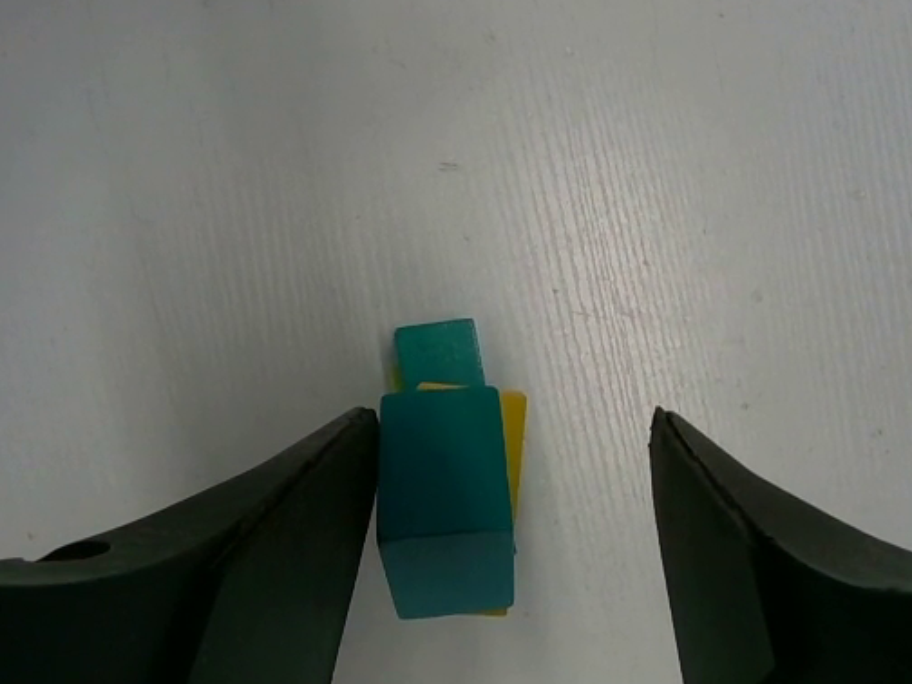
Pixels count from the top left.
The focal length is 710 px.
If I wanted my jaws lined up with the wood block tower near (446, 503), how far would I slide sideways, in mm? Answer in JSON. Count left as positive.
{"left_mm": 12}
